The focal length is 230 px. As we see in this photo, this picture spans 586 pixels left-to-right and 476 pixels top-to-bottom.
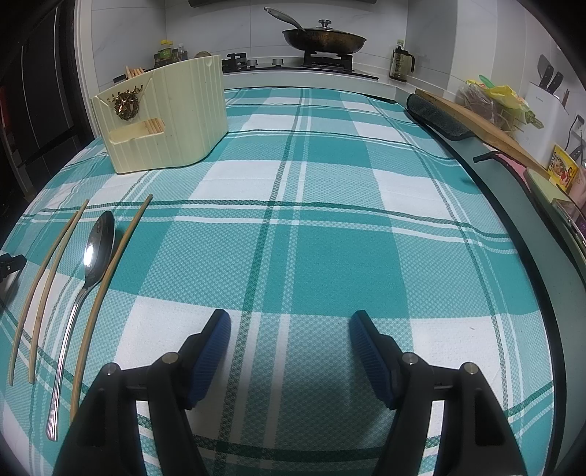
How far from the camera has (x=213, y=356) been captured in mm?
89

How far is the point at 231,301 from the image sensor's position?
128 millimetres

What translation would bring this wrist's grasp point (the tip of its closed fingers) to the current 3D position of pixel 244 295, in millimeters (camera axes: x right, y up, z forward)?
(-28, 11, 2)

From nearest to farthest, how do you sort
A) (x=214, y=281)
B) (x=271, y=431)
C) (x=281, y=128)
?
1. (x=271, y=431)
2. (x=214, y=281)
3. (x=281, y=128)

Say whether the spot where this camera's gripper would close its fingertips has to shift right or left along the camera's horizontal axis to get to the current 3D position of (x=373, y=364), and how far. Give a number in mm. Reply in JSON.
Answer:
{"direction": "right", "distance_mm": 34}

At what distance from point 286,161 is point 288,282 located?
149 mm

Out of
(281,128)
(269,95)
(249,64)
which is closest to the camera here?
(281,128)

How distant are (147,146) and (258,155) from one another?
5.44 inches

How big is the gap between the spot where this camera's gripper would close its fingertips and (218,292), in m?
0.046

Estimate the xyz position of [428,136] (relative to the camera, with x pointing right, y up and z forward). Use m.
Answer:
(0.271, 0.228, 0.332)

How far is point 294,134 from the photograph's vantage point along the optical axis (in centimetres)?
28.2

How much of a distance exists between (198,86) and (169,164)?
0.098 meters

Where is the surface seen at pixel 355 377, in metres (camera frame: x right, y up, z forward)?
(0.034, -0.064, 0.100)

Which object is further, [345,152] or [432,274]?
[345,152]

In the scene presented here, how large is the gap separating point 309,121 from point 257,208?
0.780 ft

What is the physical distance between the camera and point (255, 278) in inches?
5.44

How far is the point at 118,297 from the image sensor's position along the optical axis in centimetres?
12.4

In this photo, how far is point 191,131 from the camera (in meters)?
0.204

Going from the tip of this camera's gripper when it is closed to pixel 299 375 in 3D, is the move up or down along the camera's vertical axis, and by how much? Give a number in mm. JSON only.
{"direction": "down", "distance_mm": 26}

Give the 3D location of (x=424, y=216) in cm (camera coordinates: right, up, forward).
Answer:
(12.4, 3.4, 17.8)

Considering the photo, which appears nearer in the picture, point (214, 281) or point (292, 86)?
point (214, 281)

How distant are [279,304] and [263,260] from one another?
33mm

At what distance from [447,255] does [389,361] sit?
124mm

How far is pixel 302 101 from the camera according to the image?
41.2 cm

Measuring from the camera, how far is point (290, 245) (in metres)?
0.155

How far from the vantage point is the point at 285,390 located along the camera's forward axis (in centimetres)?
9.7
